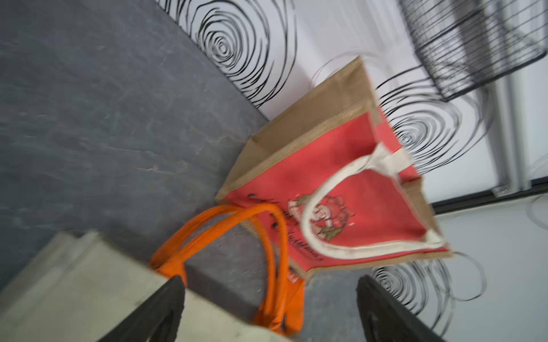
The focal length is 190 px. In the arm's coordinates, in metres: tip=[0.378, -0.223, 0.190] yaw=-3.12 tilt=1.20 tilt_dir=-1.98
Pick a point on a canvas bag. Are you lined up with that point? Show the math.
Canvas bag: at (332, 139)
Spot straight below the gripper: (145, 289)
Offset right in the image ≈ 0.080 m
Offset up in the image ≈ 0.126 m
Image right, in the arm's axes = (cos(yaw), sin(yaw)) = (cos(-3.12), sin(-3.12)) = (-1.000, -0.022)
Image up, in the arm's axes = (-sin(yaw), cos(yaw)) = (0.022, -1.000)
Move = offset right * image right + offset up * image up = 0.080 * (-1.000, -0.022) + 0.126 * (0.022, -1.000) = (-0.077, -0.128) m
Target = tip + move = (0.378, -0.223) + (-0.077, -0.128) = (0.301, -0.351) m
Length of the move = sqrt((-0.077)^2 + (-0.128)^2) = 0.149 m
Lined up (within 0.02 m)? 0.149 >= 0.02, so no
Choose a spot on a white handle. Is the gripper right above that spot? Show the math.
White handle: at (387, 163)
Spot straight below the gripper: (145, 289)
Offset right in the image ≈ 0.111 m
Offset up in the image ≈ 0.097 m
Image right, in the arm's axes = (cos(yaw), sin(yaw)) = (cos(-3.12), sin(-3.12)) = (-1.000, -0.022)
Image up, in the arm's axes = (-sin(yaw), cos(yaw)) = (0.022, -1.000)
Move = offset right * image right + offset up * image up = 0.111 * (-1.000, -0.022) + 0.097 * (0.022, -1.000) = (-0.109, -0.099) m
Target = tip + move = (0.378, -0.223) + (-0.109, -0.099) = (0.269, -0.322) m
Length of the move = sqrt((-0.109)^2 + (-0.099)^2) = 0.147 m
Lined up (within 0.02 m)? 0.147 >= 0.02, so no
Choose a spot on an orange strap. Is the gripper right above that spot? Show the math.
Orange strap: at (284, 299)
Spot straight below the gripper: (145, 289)
Offset right in the image ≈ 0.189 m
Offset up in the image ≈ -0.012 m
Image right, in the arm's axes = (cos(yaw), sin(yaw)) = (cos(-3.12), sin(-3.12)) = (-1.000, -0.022)
Image up, in the arm's axes = (-sin(yaw), cos(yaw)) = (0.022, -1.000)
Move = offset right * image right + offset up * image up = 0.189 * (-1.000, -0.022) + (-0.012) * (0.022, -1.000) = (-0.189, 0.008) m
Target = tip + move = (0.378, -0.223) + (-0.189, 0.008) = (0.189, -0.215) m
Length of the move = sqrt((-0.189)^2 + 0.008^2) = 0.189 m
Lined up (within 0.02 m)? 0.189 >= 0.02, so no
